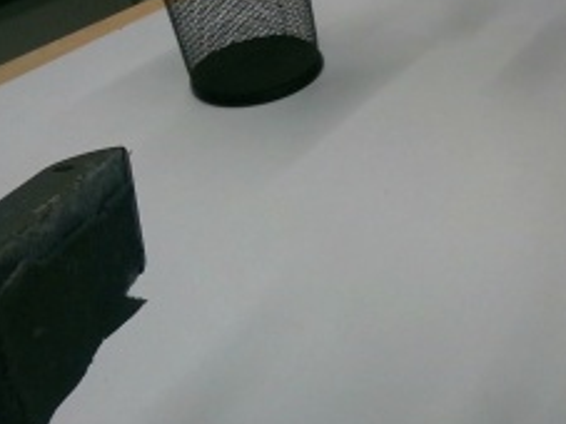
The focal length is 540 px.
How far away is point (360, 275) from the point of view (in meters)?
0.197

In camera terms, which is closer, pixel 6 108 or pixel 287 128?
pixel 287 128

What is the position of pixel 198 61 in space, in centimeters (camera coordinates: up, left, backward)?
(8.6, 4.7, -31.3)

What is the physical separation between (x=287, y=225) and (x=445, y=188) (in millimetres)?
68

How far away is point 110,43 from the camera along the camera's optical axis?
437 mm

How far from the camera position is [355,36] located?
360mm

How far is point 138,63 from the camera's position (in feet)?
1.292

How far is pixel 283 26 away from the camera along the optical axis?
11.66 inches

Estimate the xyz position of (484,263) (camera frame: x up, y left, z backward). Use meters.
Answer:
(-0.019, -0.073, -0.189)

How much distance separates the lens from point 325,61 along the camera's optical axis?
0.340 metres

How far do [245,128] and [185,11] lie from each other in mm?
69

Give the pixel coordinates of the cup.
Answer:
(233, 1)

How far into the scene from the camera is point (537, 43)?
30.7cm

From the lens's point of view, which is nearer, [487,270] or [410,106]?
[487,270]

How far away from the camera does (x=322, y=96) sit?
0.307 metres

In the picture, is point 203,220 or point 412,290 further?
point 203,220

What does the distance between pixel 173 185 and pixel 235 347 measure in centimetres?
10.6

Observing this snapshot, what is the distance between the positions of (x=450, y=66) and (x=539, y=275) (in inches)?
6.50
